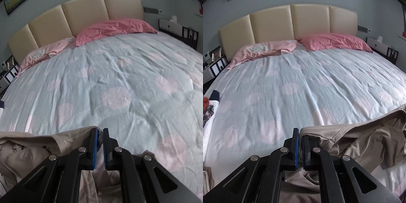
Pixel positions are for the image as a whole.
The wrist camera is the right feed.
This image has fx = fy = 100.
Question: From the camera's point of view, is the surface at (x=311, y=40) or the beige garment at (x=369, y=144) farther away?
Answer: The farther one is the surface at (x=311, y=40).

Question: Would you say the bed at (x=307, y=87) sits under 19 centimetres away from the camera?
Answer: No.

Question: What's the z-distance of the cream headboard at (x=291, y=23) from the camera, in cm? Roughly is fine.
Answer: Estimated at 83 centimetres.

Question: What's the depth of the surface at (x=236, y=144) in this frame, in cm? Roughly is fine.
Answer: Roughly 20 centimetres.

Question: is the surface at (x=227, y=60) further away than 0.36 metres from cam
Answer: Yes.

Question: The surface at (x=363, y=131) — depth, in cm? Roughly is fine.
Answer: Somewhere near 16 centimetres.

